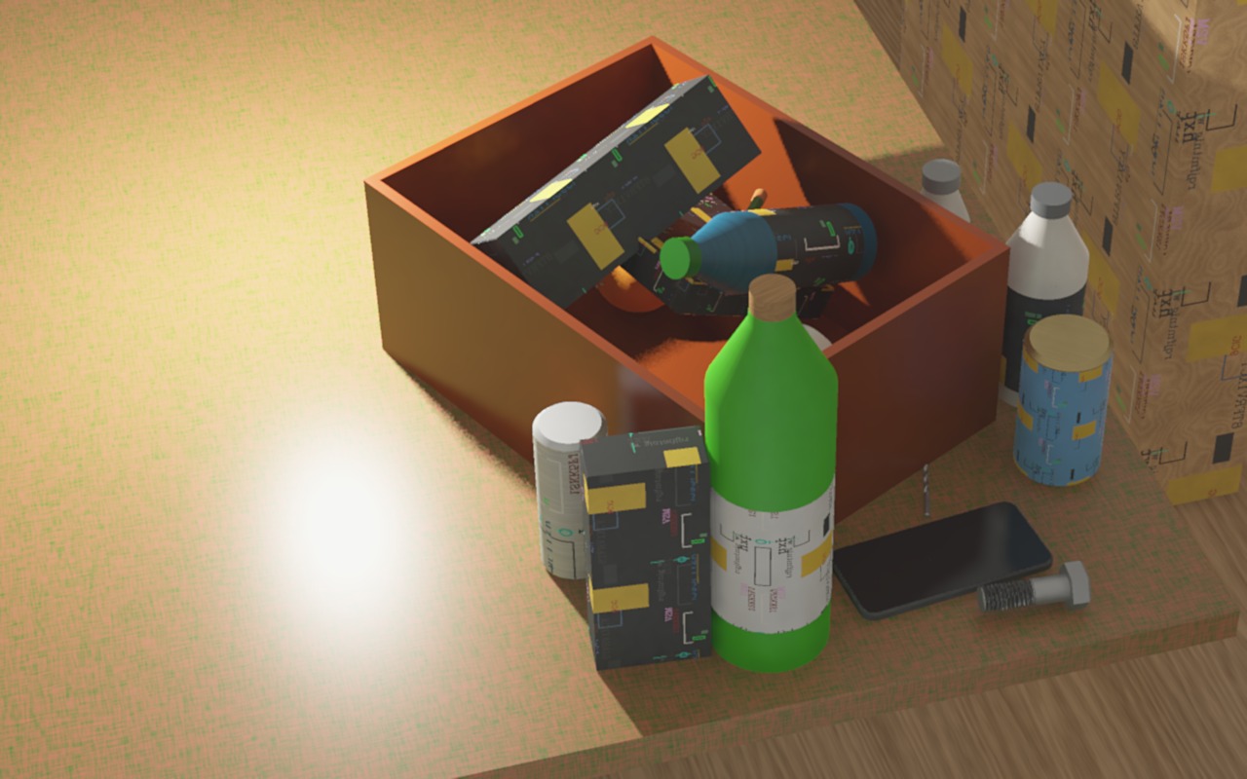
**Question:** What's the distance to the bottle at <775, 247> from the camera position, in meters? Answer in a sentence.
**Answer:** The bottle at <775, 247> sits 1.94m from the camera.

**Question:** Is the box at <622, 193> in front of the surface at <972, 700>, as seen from the camera? Write 1 for yes and 0 for no.
**Answer:** 1

**Question:** How far off is the surface at <926, 540> from whoever took this picture, in meters? Answer in a sentence.
**Answer:** From where the picture was taken, the surface at <926, 540> is about 1.94m away.

**Question:** between the surface at <1021, 277> and the surface at <791, 738> which is further from camera
Answer in a sentence.
**Answer:** For the surface at <1021, 277> versus the surface at <791, 738>, the deeper object is the surface at <791, 738>.

**Question:** Let me know the depth of the surface at <634, 163>. In meters, please. Answer in a sentence.
**Answer:** From the look of it, the surface at <634, 163> is 1.99m from the camera.

**Question:** For this image, determine the depth of the surface at <734, 203>. In meters, please. Answer in a sentence.
**Answer:** The estimated depth of the surface at <734, 203> from the camera is 2.18m.

